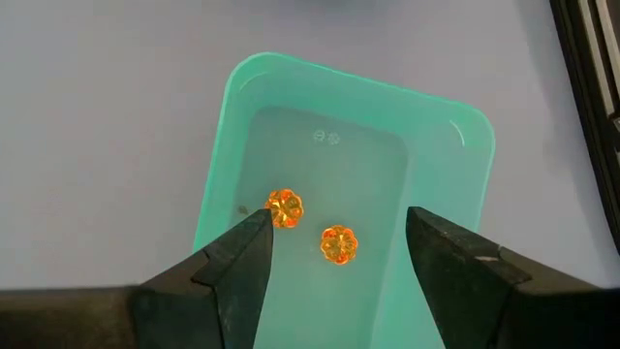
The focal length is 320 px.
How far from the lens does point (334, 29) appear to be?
0.200 metres

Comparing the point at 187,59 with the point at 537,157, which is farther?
the point at 537,157

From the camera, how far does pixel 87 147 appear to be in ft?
0.586

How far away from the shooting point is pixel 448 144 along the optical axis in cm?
17.6

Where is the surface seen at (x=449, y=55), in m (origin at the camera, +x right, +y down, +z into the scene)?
(0.095, -0.081, 0.213)

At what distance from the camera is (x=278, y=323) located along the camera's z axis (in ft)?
0.649

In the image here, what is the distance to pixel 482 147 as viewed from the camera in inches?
5.92

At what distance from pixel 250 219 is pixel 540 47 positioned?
248mm

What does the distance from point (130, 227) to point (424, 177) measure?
0.184m

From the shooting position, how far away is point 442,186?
0.183m

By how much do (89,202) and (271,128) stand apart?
4.46 inches

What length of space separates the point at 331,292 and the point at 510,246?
13.2 cm

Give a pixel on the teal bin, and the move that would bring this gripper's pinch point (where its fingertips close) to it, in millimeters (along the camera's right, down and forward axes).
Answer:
(441, 145), offset (67, -36, 74)

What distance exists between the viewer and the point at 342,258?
0.190 metres

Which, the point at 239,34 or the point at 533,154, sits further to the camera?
the point at 533,154

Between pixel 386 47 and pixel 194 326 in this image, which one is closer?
pixel 194 326

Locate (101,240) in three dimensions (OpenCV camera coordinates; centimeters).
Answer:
(-12.0, 3.8, 18.0)

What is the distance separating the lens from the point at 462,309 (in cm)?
7.4
